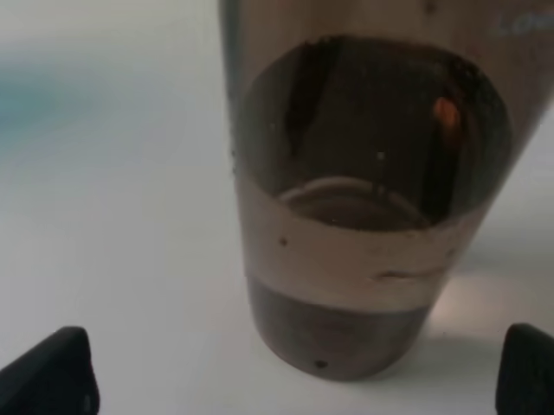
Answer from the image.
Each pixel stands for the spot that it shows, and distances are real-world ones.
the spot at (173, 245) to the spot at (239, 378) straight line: 2.5 in.
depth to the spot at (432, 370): 7.5 in.
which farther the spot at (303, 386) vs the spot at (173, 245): The spot at (173, 245).
